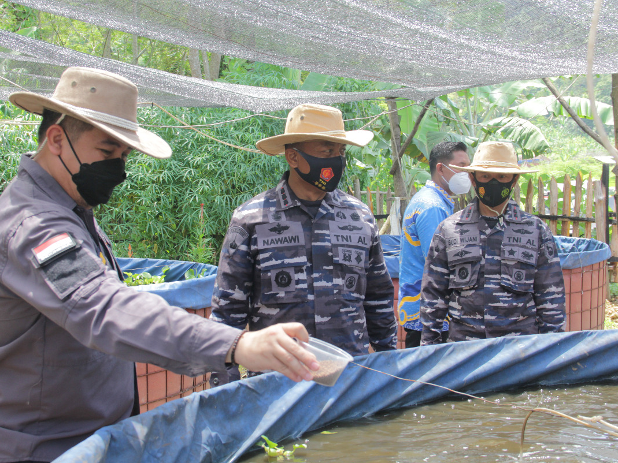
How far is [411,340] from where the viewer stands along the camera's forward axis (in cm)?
415

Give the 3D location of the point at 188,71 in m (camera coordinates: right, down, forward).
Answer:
(-3.68, -4.87, 17.38)

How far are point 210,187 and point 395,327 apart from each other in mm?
5681

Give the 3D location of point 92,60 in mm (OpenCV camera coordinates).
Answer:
(-1561, -1233, 4111)

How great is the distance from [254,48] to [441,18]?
4.31 feet

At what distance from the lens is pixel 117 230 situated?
27.3ft

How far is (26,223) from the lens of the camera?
1339mm

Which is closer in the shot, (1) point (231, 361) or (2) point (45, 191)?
(1) point (231, 361)

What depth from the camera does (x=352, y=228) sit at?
2681 mm

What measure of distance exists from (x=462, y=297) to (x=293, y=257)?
1129mm

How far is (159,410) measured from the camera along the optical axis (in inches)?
64.9

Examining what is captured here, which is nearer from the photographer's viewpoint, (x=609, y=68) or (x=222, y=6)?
(x=222, y=6)

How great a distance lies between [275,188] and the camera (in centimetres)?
274

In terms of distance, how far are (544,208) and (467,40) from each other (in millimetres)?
5627

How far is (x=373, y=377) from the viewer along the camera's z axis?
2.26 metres

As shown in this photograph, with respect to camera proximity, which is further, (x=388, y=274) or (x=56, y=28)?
(x=56, y=28)

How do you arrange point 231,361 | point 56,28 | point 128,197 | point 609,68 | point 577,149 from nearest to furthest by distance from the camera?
point 231,361
point 609,68
point 128,197
point 56,28
point 577,149

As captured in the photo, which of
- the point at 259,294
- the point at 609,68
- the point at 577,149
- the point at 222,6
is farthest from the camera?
the point at 577,149

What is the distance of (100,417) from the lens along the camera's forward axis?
1573mm

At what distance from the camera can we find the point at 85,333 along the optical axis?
1270 millimetres

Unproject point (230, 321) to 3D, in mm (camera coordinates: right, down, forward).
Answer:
(-354, 408, 2564)

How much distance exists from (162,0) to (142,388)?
221 centimetres

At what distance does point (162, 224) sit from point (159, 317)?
7.26 metres
